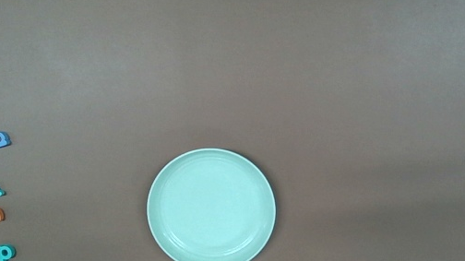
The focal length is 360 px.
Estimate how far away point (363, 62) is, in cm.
52.8
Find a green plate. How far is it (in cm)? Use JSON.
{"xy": [209, 199], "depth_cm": 56.9}
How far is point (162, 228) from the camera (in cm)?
57.0
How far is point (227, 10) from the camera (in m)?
0.520
